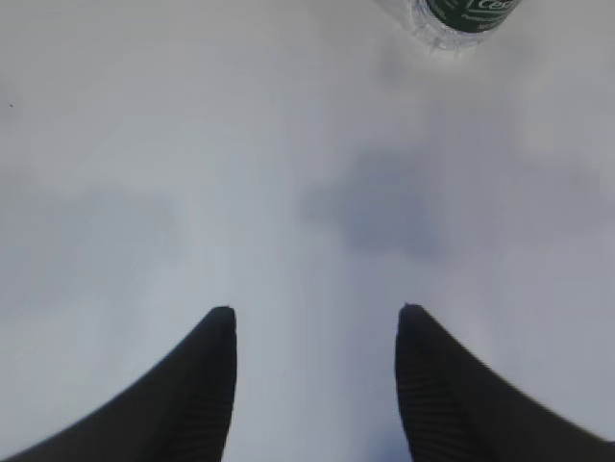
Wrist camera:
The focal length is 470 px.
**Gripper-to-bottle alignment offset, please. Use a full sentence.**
You point straight at the bottle after moving 3.2 in right and 3.0 in up.

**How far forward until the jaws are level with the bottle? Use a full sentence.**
For the fingertips to be even with the bottle, the arm must advance 8.1 in.

